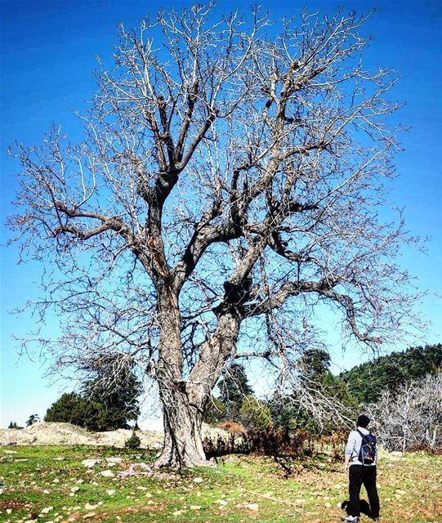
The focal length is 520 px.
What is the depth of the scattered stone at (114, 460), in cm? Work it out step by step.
Endpoints: (106, 460), (122, 461)
Physical size ≈ 38.1 cm
Size in the image = √((122 - 106)² + (461 - 460)²) = 16 px
Distance from the camera = focal length · physical size / size in the image = 520 · 38.1 / 16 = 1238.2 cm
